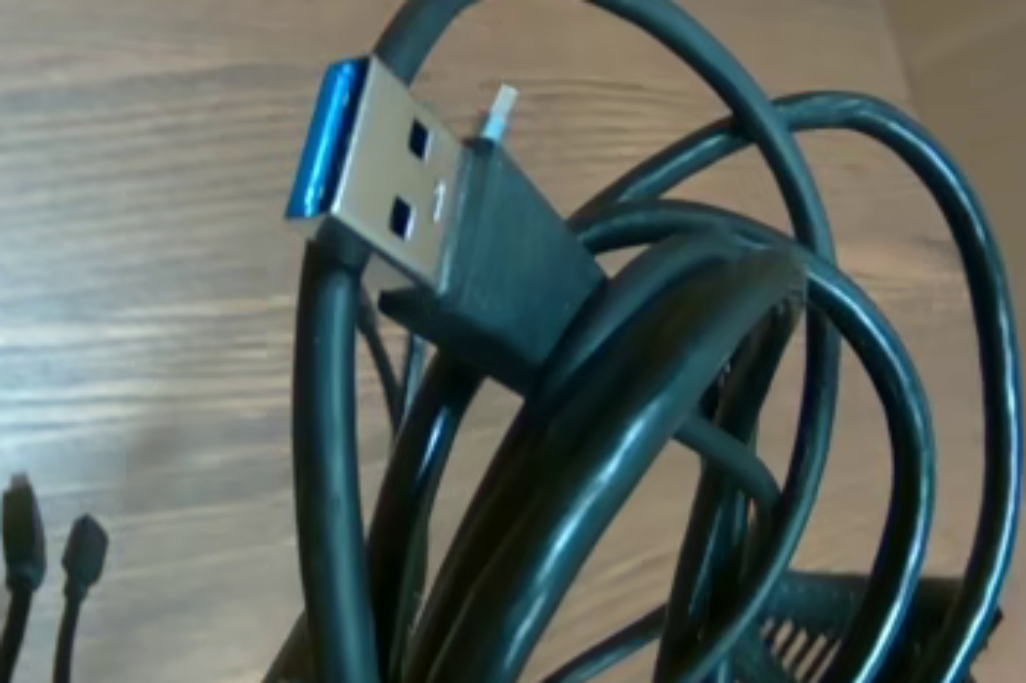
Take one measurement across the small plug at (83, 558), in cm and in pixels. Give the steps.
Physical size: about 3.0 cm
Edges: (71, 597), (96, 522)
Size in the image = sqrt((96 - 71)^2 + (597 - 522)^2) = 79 px
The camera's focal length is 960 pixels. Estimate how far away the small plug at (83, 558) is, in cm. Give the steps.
Distance = focal length * physical size / size in the image = 960 * 3.0 / 79 = 36.5 cm
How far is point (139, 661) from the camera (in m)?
0.385
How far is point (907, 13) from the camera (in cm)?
81.0
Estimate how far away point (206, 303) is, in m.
0.434
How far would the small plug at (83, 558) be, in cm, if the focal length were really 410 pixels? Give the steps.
Distance = focal length * physical size / size in the image = 410 * 3.0 / 79 = 15.6 cm
